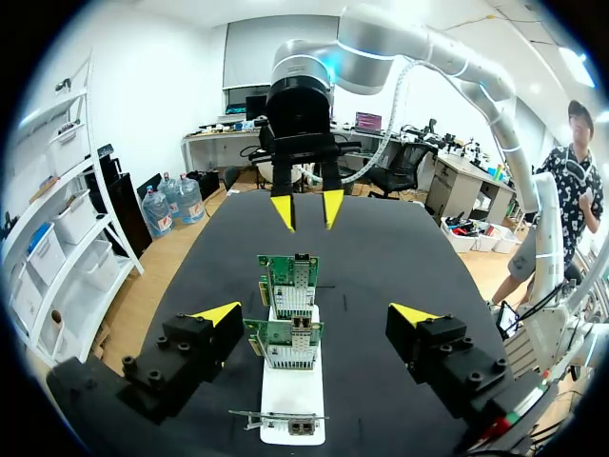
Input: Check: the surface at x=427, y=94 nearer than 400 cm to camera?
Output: Yes.
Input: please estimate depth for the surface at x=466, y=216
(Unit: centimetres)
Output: Roughly 166.0 cm.
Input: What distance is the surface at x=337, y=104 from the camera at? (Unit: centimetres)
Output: Roughly 237.6 cm.
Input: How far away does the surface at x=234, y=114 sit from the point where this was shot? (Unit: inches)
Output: Roughly 102.8 in.
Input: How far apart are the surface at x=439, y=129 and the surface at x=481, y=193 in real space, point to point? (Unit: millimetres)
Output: Roughly 1225 mm.
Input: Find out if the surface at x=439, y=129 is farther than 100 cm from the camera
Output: Yes.
